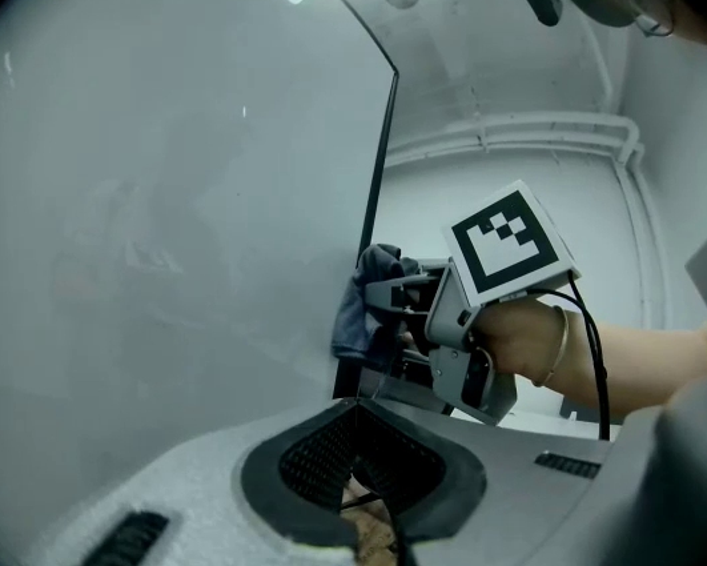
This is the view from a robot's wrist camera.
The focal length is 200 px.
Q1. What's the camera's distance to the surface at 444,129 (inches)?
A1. Approximately 57.5 in.

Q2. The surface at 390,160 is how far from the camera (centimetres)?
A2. Approximately 190.8 cm.

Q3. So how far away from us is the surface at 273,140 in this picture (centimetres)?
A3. Approximately 16.5 cm.

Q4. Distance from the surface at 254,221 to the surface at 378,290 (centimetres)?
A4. Approximately 13.3 cm.

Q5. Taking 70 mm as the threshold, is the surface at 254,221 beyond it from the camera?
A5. Yes.

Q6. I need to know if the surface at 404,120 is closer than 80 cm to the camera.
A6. No.

